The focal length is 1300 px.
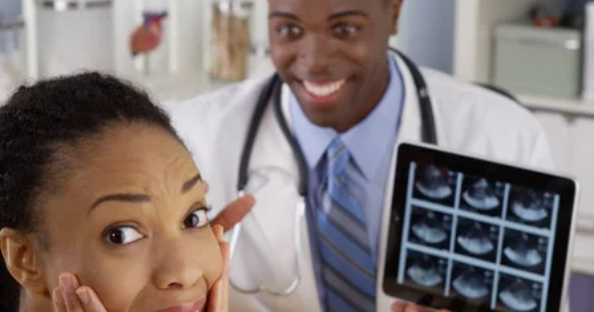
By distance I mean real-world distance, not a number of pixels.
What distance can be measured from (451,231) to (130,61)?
1.75 meters

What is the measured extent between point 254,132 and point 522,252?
0.63 m

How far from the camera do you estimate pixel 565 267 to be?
1.49 meters

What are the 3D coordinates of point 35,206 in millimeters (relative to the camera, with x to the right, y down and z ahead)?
(-230, 44, 1141)

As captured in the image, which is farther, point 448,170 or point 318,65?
point 318,65

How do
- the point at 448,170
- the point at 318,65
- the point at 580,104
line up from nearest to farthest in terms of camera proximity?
the point at 448,170 → the point at 318,65 → the point at 580,104

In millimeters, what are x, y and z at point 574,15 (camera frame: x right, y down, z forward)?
(637, -323, 3004)

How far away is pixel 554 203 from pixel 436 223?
0.17 metres

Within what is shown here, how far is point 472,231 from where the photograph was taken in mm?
1561

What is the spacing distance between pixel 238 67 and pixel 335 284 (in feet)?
4.02

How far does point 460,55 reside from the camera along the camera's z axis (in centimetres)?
294

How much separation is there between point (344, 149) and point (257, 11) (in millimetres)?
1356

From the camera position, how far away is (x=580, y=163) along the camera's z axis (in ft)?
9.35

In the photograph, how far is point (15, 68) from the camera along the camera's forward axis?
2.88m

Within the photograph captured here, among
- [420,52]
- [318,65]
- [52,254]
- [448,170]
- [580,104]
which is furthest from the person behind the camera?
[420,52]

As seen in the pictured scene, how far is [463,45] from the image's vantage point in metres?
2.93

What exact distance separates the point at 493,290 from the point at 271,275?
1.74 feet

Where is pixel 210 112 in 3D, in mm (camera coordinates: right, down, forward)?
(-139, -71, 2094)

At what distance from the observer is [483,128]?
2001 millimetres

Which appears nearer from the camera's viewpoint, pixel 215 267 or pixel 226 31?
pixel 215 267

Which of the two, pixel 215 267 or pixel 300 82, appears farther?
pixel 300 82

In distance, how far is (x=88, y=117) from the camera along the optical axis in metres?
1.16

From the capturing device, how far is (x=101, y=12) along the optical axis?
2.95 meters
